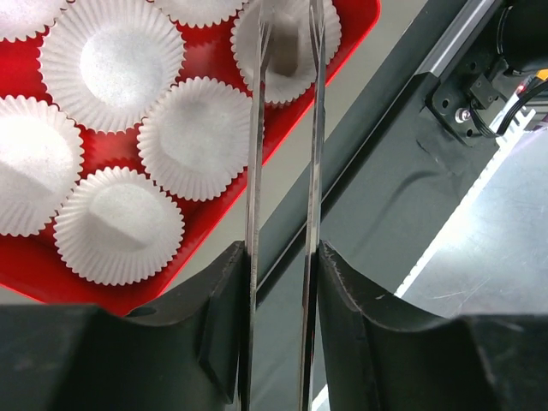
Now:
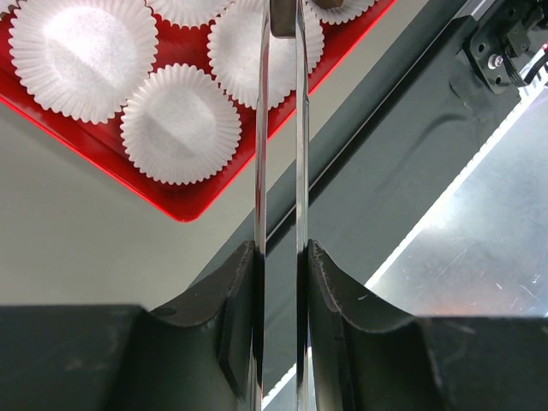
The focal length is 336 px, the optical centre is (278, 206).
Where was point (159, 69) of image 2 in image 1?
[96, 170]
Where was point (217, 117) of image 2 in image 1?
[164, 208]
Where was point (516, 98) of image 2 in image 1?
[494, 147]
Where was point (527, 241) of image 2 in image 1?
[530, 289]
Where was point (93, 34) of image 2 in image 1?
[27, 145]
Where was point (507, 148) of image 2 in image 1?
[492, 197]
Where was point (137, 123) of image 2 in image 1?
[78, 223]
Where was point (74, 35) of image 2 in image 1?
[7, 148]
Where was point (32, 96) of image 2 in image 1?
out of view
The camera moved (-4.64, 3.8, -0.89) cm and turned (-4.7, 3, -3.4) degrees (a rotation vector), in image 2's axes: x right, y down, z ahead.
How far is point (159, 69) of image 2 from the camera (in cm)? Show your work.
Match in image 1: (96, 170)
Lens distortion: small
Without the rotation = (96, 170) rotated by (4.7, -3, 3.4) degrees = (73, 128)
Shift in x = 73 - 159 = -86 px
Pixels from centre = 73 - 278 = -205 px
Depth = (focal length * move right - pixels from centre * move ahead) / shift = (336 * (-4.64) - (-205) * (-0.89)) / (-86) = (-1559.04 - 182.45) / (-86) = -1741.49 / (-86) = 20.2 cm
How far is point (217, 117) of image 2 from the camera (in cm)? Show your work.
Match in image 1: (164, 208)
Lens distortion: small
Without the rotation = (164, 208) rotated by (4.7, -3, 3.4) degrees = (144, 173)
Shift in x = 144 - 217 = -73 px
Pixels from centre = 144 - 278 = -134 px
Depth = (focal length * move right - pixels from centre * move ahead) / shift = (336 * (-4.64) - (-134) * (-0.89)) / (-73) = (-1559.04 - 119.26) / (-73) = -1678.3 / (-73) = 23.0 cm
